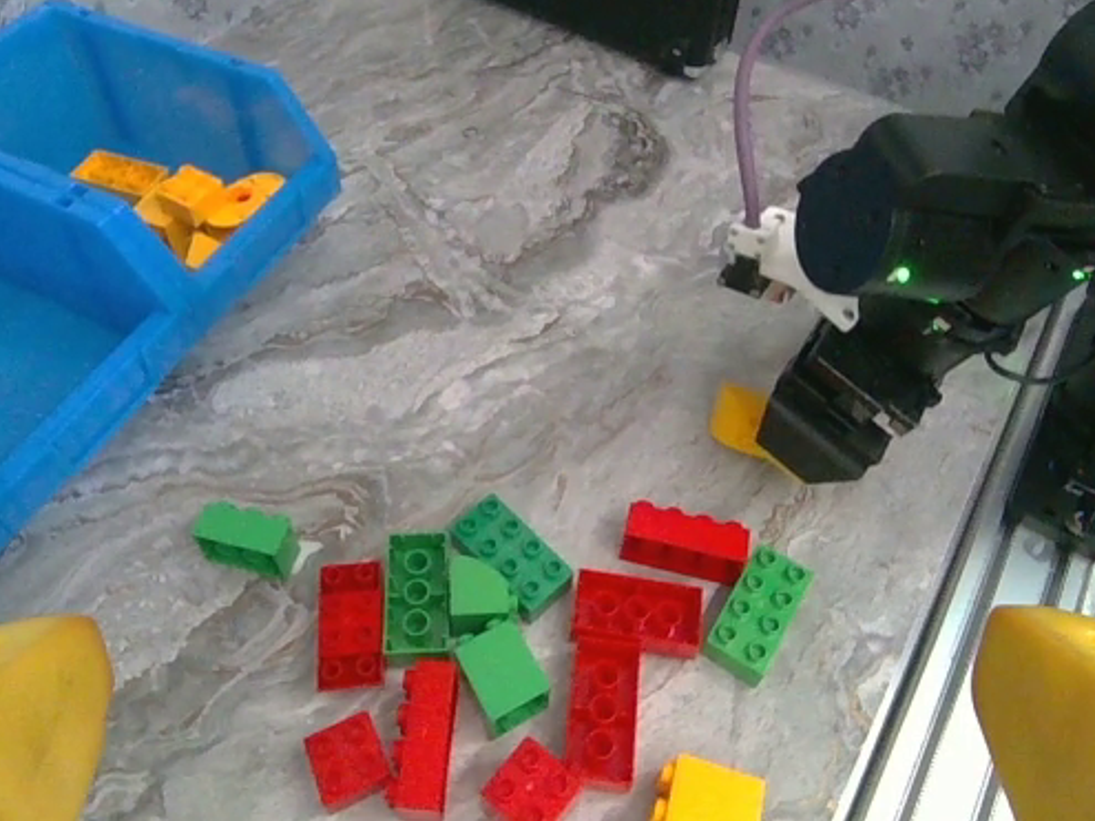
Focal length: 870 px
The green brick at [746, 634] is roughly 1.2 in across.
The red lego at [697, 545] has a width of 1.2 in.
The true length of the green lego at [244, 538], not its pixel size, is 2.1 in.
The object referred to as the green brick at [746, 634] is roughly 2.6 in long.
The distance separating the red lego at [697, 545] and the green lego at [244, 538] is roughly 9.2 in.
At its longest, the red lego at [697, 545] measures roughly 2.5 in.
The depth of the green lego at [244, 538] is 17.5 in.
